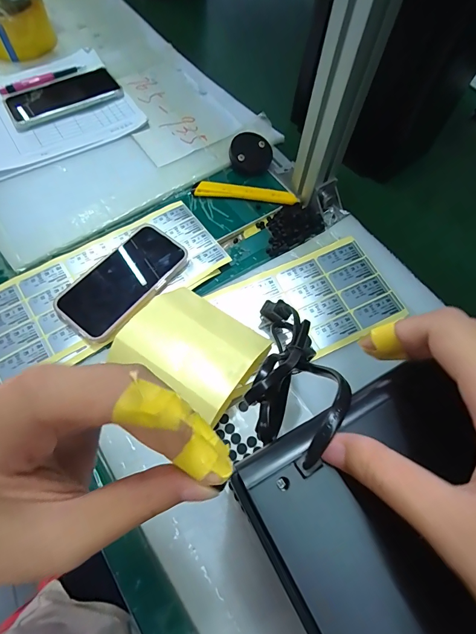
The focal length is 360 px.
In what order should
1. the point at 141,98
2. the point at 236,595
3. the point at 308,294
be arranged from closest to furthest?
1. the point at 236,595
2. the point at 308,294
3. the point at 141,98

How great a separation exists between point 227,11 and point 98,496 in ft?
3.05

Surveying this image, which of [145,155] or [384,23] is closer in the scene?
[384,23]

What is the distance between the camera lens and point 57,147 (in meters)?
0.49

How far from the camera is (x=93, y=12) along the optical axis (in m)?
0.62

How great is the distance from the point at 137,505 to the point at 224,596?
23.3 cm

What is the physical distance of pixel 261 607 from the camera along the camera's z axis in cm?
29.0

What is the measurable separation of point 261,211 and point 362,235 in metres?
0.13

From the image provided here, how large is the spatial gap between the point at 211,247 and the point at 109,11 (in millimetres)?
508

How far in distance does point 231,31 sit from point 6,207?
0.64 meters

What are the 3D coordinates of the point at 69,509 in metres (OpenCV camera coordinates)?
(-0.060, 0.069, 0.127)

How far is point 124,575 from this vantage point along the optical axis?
0.997ft

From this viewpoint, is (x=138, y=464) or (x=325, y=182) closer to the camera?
(x=138, y=464)

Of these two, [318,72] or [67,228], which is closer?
[318,72]

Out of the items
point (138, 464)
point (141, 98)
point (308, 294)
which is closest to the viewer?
point (138, 464)

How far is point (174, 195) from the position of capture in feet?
1.55

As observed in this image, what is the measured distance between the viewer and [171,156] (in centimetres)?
49.6

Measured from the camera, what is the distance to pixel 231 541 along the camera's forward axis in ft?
1.02

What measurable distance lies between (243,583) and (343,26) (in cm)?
48.2

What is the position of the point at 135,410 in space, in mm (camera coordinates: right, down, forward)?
(-29, 26, 99)

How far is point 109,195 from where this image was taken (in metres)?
0.46

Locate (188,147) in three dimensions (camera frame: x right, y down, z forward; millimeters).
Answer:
(-71, -240, 505)

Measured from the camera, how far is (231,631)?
0.932 ft
